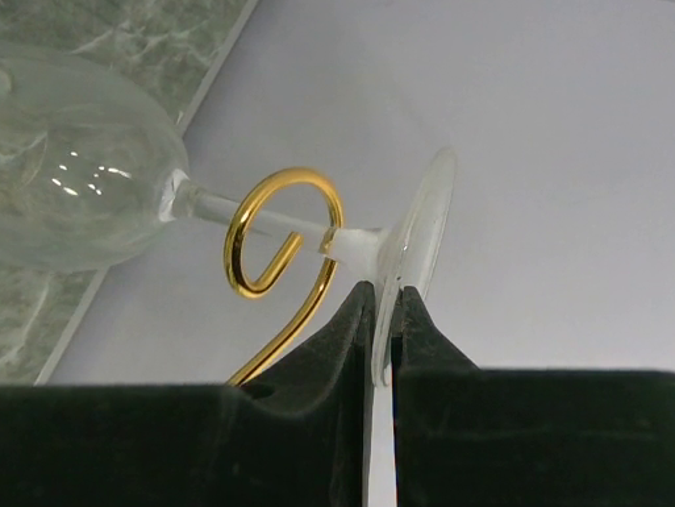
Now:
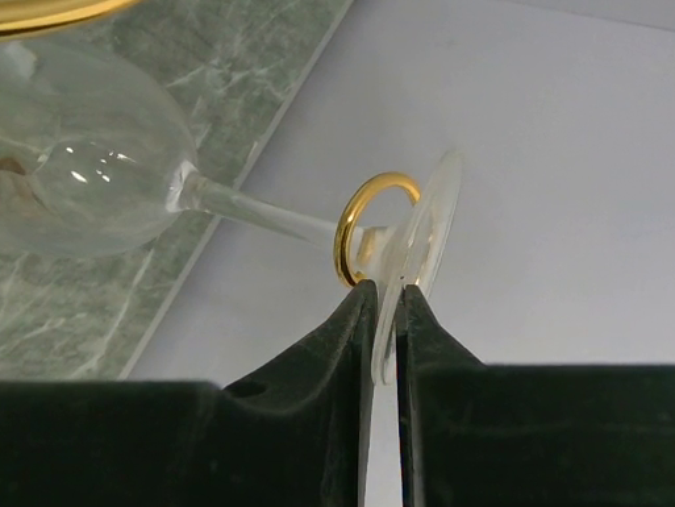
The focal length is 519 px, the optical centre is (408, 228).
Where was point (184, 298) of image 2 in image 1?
[114, 280]
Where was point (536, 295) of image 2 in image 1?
[477, 266]
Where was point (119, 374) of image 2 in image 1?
[43, 366]
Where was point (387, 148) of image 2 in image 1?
[324, 115]
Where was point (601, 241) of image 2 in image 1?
[542, 210]
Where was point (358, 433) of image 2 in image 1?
on the gripper
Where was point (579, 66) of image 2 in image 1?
[521, 27]
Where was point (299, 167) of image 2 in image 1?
[231, 138]
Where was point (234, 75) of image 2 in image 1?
[150, 40]
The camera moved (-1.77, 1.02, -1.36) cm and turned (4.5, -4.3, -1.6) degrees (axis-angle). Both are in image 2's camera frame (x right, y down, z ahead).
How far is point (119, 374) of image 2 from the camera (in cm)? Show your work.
Match in image 1: (43, 366)
Lens distortion: small
With the camera's turn undone = (43, 366) rotated by (-4.5, 4.3, 1.6) degrees = (87, 393)
Parallax in x = 87 - 119 = -32 px
Pixels from centre = 87 - 408 = -321 px
Depth = (focal length × move right - pixels from centre × move ahead) / parallax = (519 × (-1.77) - (-321) × (-1.36)) / (-32) = (-918.63 - 436.56) / (-32) = -1355.19 / (-32) = 42.3 cm
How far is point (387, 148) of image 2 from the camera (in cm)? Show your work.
Match in image 1: (324, 115)
Lens distortion: small
With the camera's turn undone = (324, 115) rotated by (-4.5, 4.3, 1.6) degrees = (367, 156)
Parallax in x = 367 - 387 = -20 px
Pixels from centre = 367 - 408 = -41 px
Depth = (focal length × move right - pixels from centre × move ahead) / parallax = (519 × (-1.77) - (-41) × (-1.36)) / (-20) = (-918.63 - 55.76) / (-20) = -974.39 / (-20) = 48.7 cm
